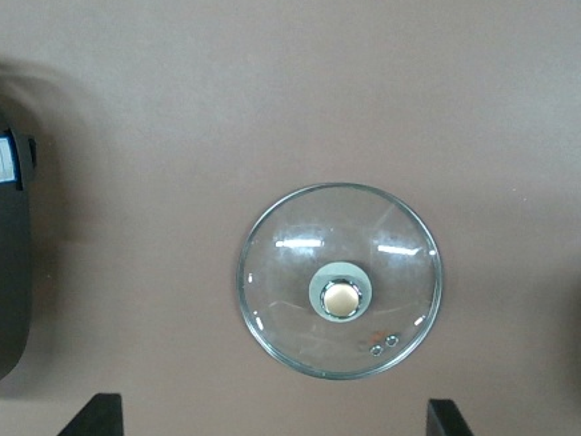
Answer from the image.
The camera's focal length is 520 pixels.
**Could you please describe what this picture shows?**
A round, clear glass lid with a metallic-looking knob rests on a plain brownish-grey surface, with part of a dark object at the left edge and two dark gripper tips at the bottom.

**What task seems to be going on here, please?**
Possibly reaching for a glass lid.

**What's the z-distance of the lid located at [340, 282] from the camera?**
Approx. 0.556 m.

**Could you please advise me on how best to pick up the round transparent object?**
Please grip it gently by the central knob and lift it straight up, as glass can break.

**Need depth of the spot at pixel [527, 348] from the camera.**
Approx. 0.610 m.

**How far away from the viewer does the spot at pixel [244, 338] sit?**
Approx. 0.632 m.

